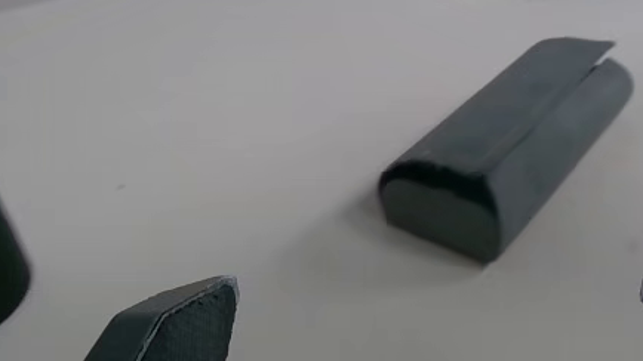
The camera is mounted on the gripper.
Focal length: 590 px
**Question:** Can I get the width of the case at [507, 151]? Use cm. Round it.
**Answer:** roughly 6cm

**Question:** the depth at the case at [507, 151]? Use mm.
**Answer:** roughly 233mm

